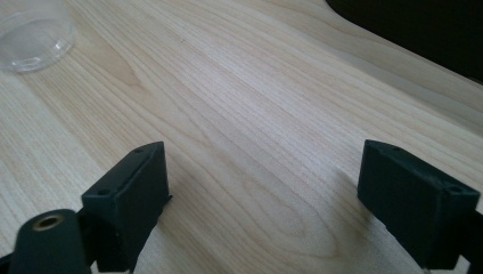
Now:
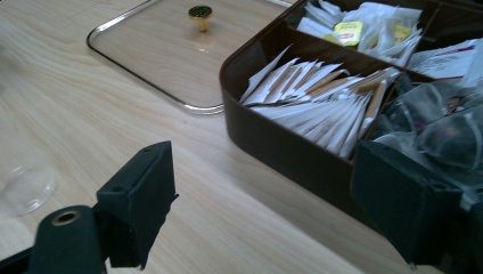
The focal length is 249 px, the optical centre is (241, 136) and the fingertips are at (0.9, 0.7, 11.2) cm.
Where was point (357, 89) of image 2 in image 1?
out of view
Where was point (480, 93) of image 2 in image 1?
out of view
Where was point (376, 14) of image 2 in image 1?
out of view
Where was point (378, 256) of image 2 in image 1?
out of view
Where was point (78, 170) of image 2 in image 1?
[104, 28]
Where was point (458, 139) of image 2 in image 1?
out of view
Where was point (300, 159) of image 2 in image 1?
out of view
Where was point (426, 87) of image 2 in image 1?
out of view
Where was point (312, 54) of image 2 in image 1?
out of view
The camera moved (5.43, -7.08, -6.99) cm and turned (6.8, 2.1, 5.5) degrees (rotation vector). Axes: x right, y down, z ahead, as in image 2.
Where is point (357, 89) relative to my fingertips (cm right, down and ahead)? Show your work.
Match in image 1: out of view, so can't triangulate
Depth ~ 19.9 cm
Right of the camera = (x - centre x) * depth / focal length = (357 - 241) * 19.9 / 249 = 9.3 cm
Down from the camera = (y - centre y) * depth / focal length = (89 - 136) * 19.9 / 249 = -3.8 cm
From the fingertips = (right, down, depth) - fingertips = (9.3, -3.8, 19.9) - (0.9, 0.7, 11.2) = (8.4, -4.5, 8.7) cm
Between the fingers? no
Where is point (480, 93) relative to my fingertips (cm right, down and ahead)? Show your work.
Match in image 1: out of view, so can't triangulate
Depth ~ 19.1 cm
Right of the camera ~ 18.5 cm
Down from the camera ~ -3.4 cm
From the fingertips = (right, down, depth) - fingertips = (18.5, -3.4, 19.1) - (0.9, 0.7, 11.2) = (17.6, -4.1, 7.9) cm
Between the fingers? no
